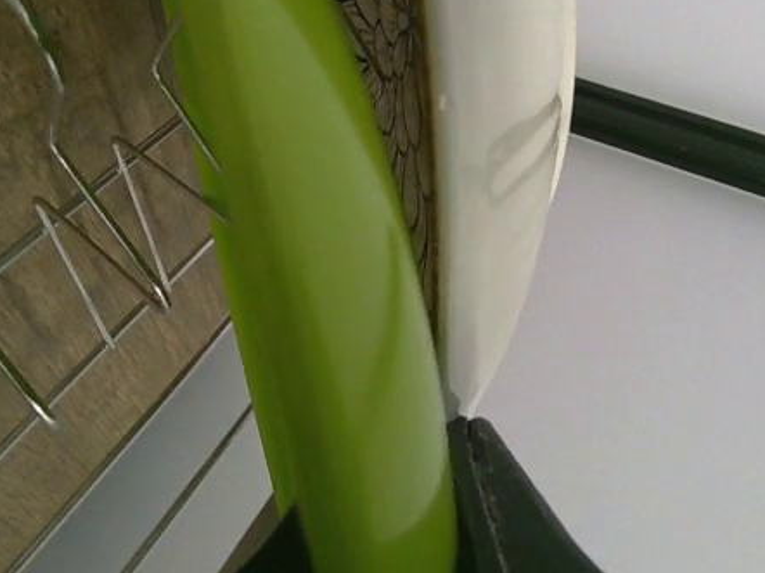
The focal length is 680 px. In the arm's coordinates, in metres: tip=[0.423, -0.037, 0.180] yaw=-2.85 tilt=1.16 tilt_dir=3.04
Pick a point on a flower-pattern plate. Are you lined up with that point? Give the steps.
Flower-pattern plate: pixel (488, 57)
Spot straight below the gripper: left of the picture
Error right in the picture ~ 0.030 m
Error up in the picture ~ 0.046 m
Picture right, in the arm's axes = (cos(yaw), sin(yaw)) = (cos(-2.85), sin(-2.85)) = (-0.958, -0.287)
Picture up, in the arm's axes = (-sin(yaw), cos(yaw)) = (0.287, -0.958)
Move = error right * picture right + error up * picture up = 0.030 * (-0.958, -0.287) + 0.046 * (0.287, -0.958) = (-0.016, -0.053) m
Target = tip + move = (0.423, -0.037) + (-0.016, -0.053) = (0.407, -0.090) m
Length of the move = sqrt((-0.016)**2 + (-0.053)**2) = 0.055 m
Lined up (within 0.02 m)? 0.055 >= 0.02, so no
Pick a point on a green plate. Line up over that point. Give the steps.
Green plate: pixel (291, 232)
Spot straight below the gripper: left of the picture
Error right in the picture ~ -0.002 m
Error up in the picture ~ 0.042 m
Picture right, in the arm's axes = (cos(yaw), sin(yaw)) = (cos(-2.85), sin(-2.85)) = (-0.958, -0.287)
Picture up, in the arm's axes = (-sin(yaw), cos(yaw)) = (0.287, -0.958)
Move = error right * picture right + error up * picture up = -0.002 * (-0.958, -0.287) + 0.042 * (0.287, -0.958) = (0.014, -0.040) m
Target = tip + move = (0.423, -0.037) + (0.014, -0.040) = (0.437, -0.077) m
Length of the move = sqrt(0.014**2 + (-0.040)**2) = 0.042 m
Lined up before the move (within 0.02 m)? 0.042 >= 0.02, so no
